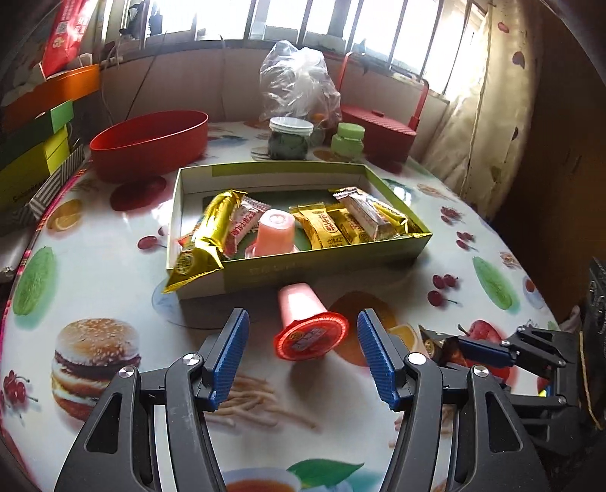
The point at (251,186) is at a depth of 11 in.
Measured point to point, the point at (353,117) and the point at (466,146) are 21 in apart.
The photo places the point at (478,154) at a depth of 20 in.
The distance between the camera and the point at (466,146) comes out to 24 in.
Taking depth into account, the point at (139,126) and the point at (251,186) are 13 in apart.
